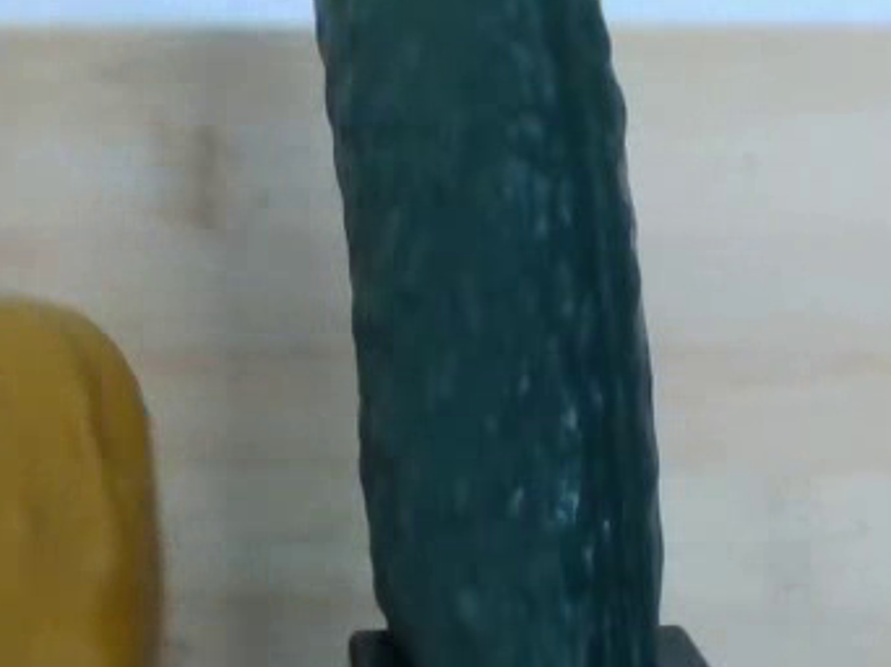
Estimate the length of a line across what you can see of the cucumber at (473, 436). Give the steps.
Real span ≈ 3.2 cm
Edge pixels: (360, 449), (652, 418)
Apparent span = √((652 - 360)² + (449 - 418)²) = 294 px
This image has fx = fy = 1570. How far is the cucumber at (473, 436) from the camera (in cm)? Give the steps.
Distance = focal length × real span / apparent span = 1570 × 3.2 / 294 = 17.1 cm
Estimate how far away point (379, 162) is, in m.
0.175
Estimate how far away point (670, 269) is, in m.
0.297
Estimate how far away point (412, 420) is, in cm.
17.2
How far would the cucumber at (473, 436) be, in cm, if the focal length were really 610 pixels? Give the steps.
Distance = focal length × real span / apparent span = 610 × 3.2 / 294 = 6.6 cm
